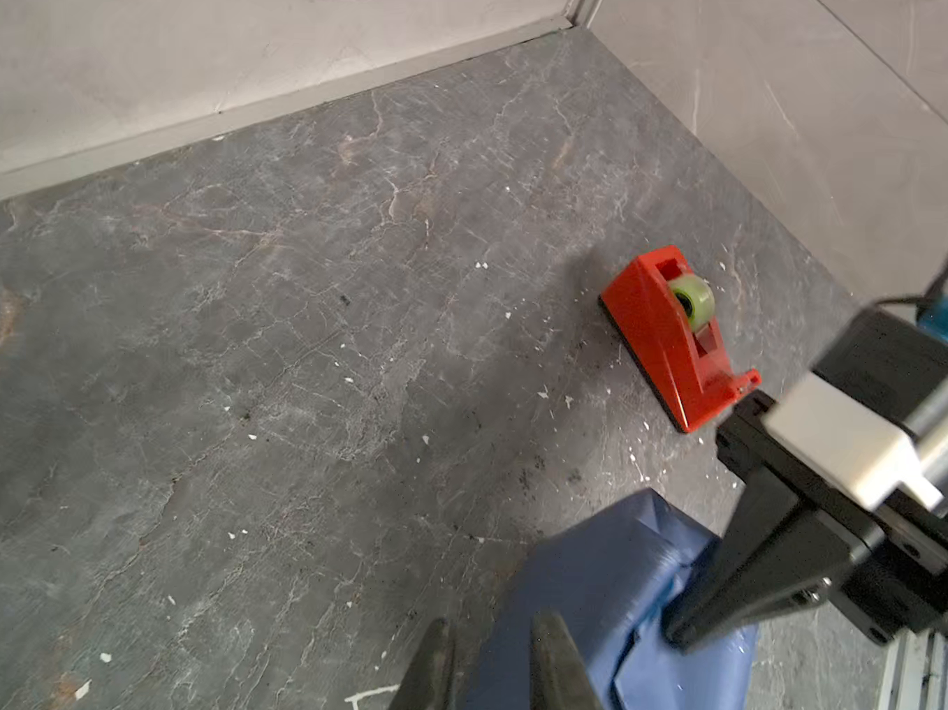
State the lateral offset of the red tape dispenser near (677,335) with respect to the gripper tips.

For the red tape dispenser near (677,335): 0.162 m to the right.

How far does the arm still need to advance before the fingertips are even with the red tape dispenser near (677,335)?

Looks like 0.321 m.

